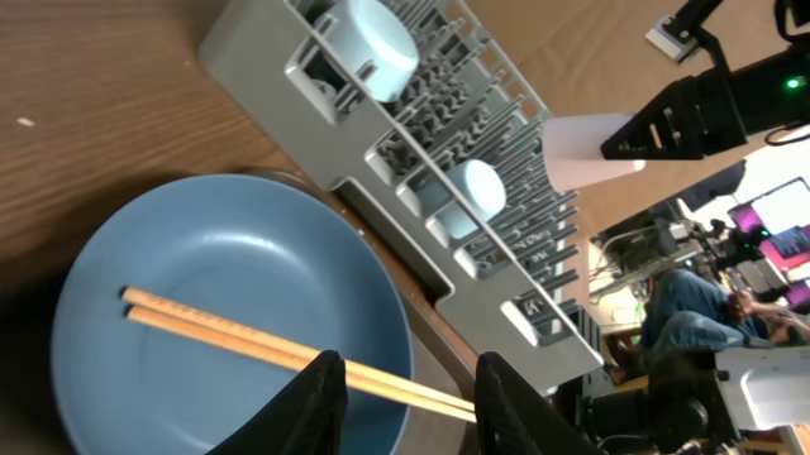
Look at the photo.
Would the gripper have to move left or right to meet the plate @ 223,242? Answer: left
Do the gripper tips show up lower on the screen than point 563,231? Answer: Yes.
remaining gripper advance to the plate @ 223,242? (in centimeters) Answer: The plate @ 223,242 is 17.1 centimeters ahead.
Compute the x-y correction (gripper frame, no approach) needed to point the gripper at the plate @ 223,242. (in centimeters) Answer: It's 12.3 centimeters left and 5.7 centimeters down.
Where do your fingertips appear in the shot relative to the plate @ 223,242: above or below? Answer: The fingertips appear below the plate @ 223,242 in the shot.
